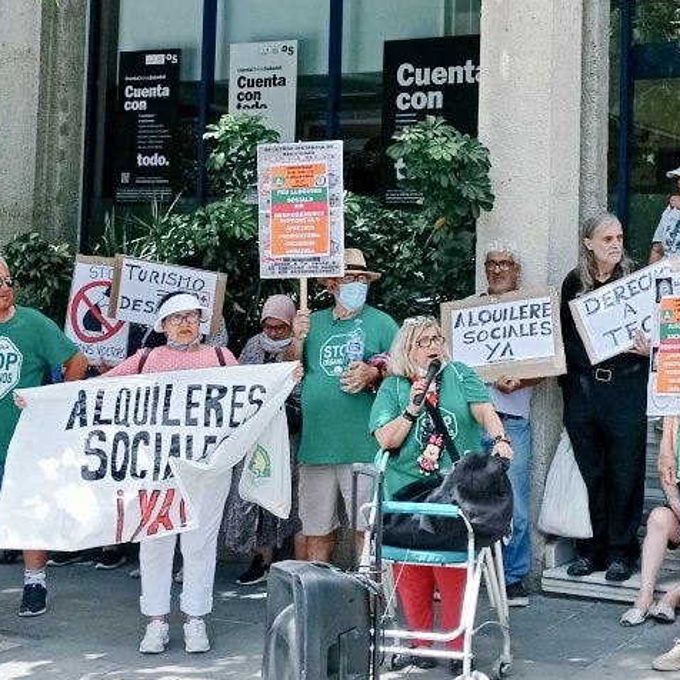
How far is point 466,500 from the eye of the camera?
644cm

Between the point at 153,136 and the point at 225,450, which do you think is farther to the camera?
the point at 153,136

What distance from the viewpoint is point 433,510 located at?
637 centimetres

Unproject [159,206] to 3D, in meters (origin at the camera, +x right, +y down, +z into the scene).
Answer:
(-1.65, -1.23, 12.93)

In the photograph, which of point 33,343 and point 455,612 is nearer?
point 455,612

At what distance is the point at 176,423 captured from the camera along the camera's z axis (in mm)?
7230

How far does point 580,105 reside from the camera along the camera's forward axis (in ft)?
30.8

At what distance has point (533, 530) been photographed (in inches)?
339

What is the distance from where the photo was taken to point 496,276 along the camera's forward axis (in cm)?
841

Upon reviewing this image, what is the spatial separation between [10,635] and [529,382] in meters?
3.22

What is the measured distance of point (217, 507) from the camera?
24.3 ft

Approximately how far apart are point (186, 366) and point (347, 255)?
4.04 ft

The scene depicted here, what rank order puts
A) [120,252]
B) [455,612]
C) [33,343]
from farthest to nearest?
[120,252]
[33,343]
[455,612]

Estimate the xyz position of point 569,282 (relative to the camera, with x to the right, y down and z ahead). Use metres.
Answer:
(1.40, -0.35, 8.46)

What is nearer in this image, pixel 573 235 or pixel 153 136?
pixel 573 235

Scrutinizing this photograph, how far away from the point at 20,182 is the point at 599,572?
20.0 ft

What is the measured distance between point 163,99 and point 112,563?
5183mm

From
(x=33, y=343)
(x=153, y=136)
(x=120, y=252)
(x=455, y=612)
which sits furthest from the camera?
(x=153, y=136)

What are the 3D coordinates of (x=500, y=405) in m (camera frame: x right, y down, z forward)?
(0.96, 0.39, 8.35)

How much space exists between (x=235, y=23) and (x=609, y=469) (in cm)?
636

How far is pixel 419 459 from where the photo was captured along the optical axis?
22.4 feet

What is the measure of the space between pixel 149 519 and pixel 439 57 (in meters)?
5.87

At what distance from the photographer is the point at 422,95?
11.8m
